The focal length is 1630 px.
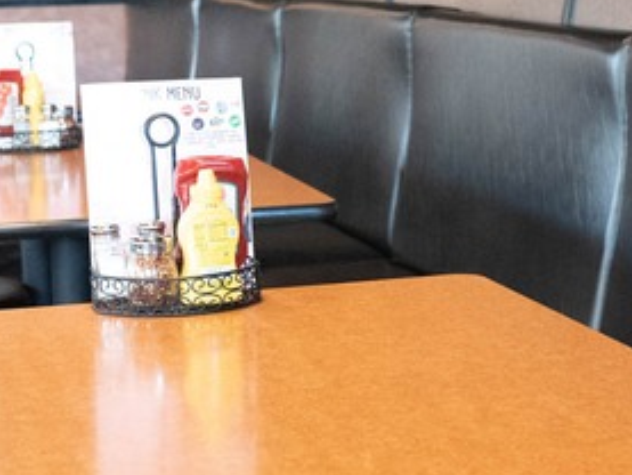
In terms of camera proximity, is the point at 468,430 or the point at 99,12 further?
the point at 99,12

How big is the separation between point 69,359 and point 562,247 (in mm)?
1420

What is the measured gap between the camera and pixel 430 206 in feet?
12.2

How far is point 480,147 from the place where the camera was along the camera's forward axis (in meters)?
3.45

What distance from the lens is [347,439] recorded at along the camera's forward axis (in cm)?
150

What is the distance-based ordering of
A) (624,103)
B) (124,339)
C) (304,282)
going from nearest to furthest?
1. (124,339)
2. (624,103)
3. (304,282)

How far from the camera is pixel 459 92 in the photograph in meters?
3.57

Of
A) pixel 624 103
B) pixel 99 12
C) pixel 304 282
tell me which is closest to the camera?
pixel 624 103

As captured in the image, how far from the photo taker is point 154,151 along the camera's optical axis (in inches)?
82.3

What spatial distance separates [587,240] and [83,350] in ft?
4.31

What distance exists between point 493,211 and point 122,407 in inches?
72.1

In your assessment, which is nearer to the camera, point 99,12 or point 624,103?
point 624,103

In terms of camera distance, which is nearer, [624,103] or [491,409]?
[491,409]

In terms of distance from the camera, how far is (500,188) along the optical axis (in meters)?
3.33

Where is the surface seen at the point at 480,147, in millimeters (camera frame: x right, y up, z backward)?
(349, 192, -3449)

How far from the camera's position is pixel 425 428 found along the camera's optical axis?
1.54m

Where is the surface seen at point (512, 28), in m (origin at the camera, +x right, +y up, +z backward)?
(0.40, 0.43, -3.31)

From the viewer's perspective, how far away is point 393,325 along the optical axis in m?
1.95

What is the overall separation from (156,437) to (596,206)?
5.07 feet

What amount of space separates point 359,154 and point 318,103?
0.37m

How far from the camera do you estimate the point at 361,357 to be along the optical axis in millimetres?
1801

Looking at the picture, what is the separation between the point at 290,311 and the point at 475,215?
1.48 metres

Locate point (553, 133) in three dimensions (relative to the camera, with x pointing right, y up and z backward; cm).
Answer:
(45, 20, -307)
